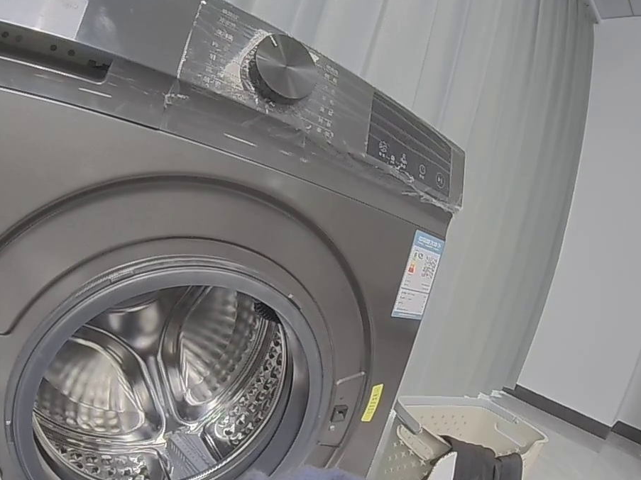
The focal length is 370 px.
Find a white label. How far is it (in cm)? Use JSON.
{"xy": [423, 259], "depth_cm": 46.4}
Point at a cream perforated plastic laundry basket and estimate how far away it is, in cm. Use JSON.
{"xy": [480, 421], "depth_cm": 101.5}
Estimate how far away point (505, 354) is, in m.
2.04
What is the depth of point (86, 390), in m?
0.53
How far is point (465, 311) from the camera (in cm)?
165.4
